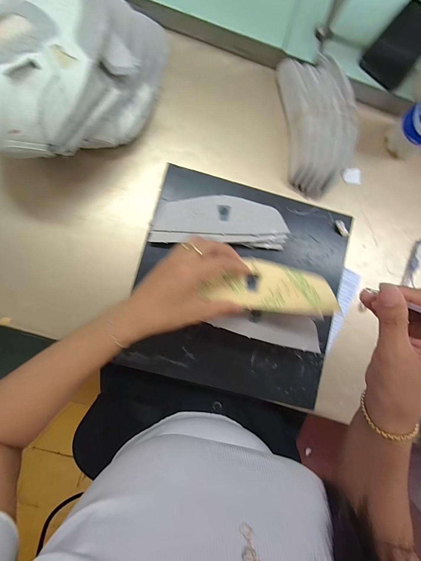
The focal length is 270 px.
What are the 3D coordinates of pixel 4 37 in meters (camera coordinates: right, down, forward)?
(-0.217, -0.256, 0.285)

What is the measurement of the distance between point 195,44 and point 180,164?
0.694ft

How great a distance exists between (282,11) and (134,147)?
0.323 metres

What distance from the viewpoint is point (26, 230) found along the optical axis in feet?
1.345

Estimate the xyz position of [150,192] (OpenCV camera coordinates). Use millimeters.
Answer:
(-94, -138, 422)

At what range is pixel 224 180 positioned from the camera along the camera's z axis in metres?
0.420

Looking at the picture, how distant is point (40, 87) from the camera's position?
293 millimetres

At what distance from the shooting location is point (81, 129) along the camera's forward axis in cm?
34.1

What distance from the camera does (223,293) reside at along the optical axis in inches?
12.31

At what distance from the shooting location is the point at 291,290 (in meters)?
0.305

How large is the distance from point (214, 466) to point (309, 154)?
0.420 m

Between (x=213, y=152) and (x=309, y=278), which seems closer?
(x=309, y=278)

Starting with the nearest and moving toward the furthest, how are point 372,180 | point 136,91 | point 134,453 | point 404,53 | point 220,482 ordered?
point 220,482, point 134,453, point 136,91, point 372,180, point 404,53

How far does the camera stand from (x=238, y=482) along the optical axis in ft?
0.747

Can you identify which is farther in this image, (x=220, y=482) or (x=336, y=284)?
(x=336, y=284)

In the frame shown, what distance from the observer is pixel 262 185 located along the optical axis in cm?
42.9

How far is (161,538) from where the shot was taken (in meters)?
0.184

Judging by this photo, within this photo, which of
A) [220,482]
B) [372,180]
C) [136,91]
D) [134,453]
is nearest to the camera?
[220,482]

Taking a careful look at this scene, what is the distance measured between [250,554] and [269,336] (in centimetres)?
20.8

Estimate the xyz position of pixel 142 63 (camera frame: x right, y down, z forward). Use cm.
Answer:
(-9.7, -30.8, 38.5)

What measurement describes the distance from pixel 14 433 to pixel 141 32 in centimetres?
50.0

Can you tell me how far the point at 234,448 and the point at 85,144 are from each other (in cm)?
40.6

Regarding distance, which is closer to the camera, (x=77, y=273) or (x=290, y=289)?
(x=290, y=289)
